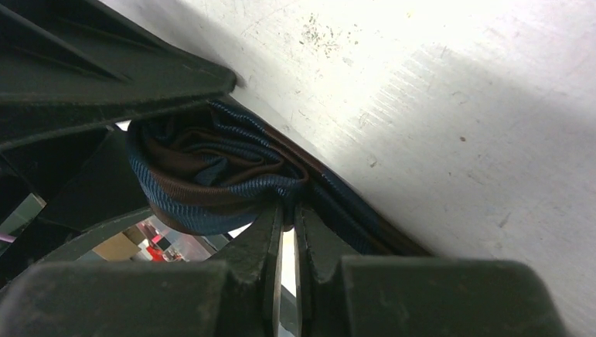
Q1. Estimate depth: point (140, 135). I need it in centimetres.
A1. Approximately 13.7 cm.

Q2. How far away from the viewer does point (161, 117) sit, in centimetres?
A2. Approximately 14.2 cm.

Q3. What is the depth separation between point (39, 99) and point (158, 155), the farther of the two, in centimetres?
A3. Approximately 3.5 cm.

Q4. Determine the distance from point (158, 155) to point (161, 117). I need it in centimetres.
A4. Approximately 1.8 cm.

